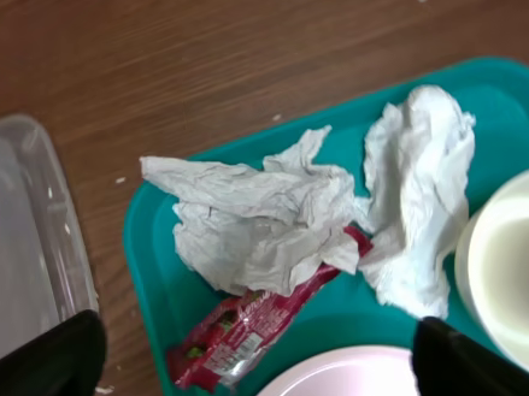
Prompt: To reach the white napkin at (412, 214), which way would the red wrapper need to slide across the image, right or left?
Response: right

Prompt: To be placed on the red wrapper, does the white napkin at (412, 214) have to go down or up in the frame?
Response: down

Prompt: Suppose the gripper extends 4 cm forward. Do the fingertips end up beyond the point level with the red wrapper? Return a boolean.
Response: false

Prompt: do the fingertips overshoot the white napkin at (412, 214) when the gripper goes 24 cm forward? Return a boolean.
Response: true

